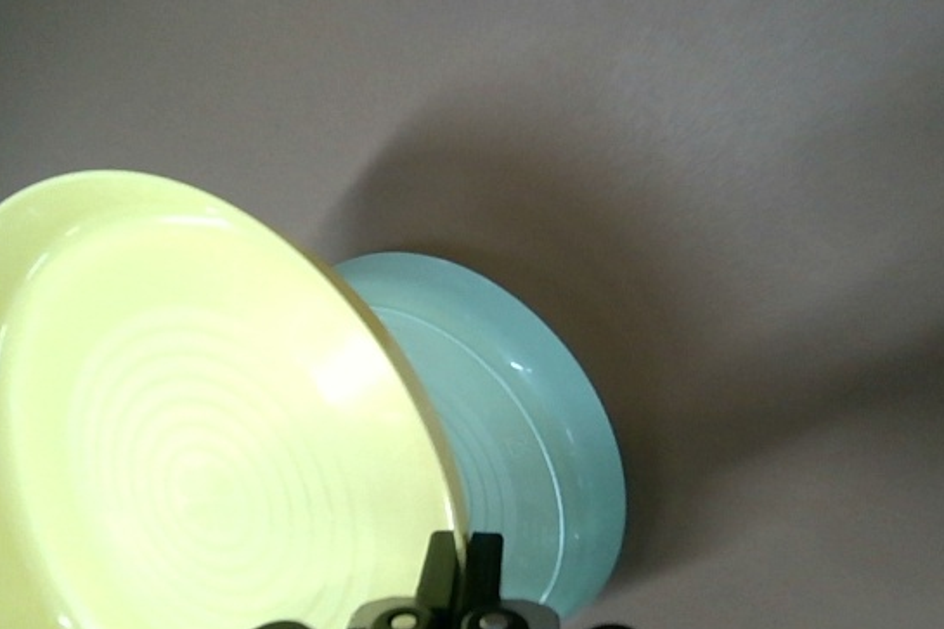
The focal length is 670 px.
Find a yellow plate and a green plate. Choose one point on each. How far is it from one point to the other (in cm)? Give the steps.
Yellow plate: pixel (182, 432), depth ≈ 18.7 cm
Green plate: pixel (511, 427), depth ≈ 24.9 cm
Difference across the image ≈ 9.2 cm
Depth difference = 24.9 - 18.7 = 6.2 cm
Total distance = sqrt(difference across the image^2 + depth difference^2) = sqrt(9.2^2 + 6.2^2) = 11.1 cm
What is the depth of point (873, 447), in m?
0.203
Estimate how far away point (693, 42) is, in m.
0.194
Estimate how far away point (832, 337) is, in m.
0.200
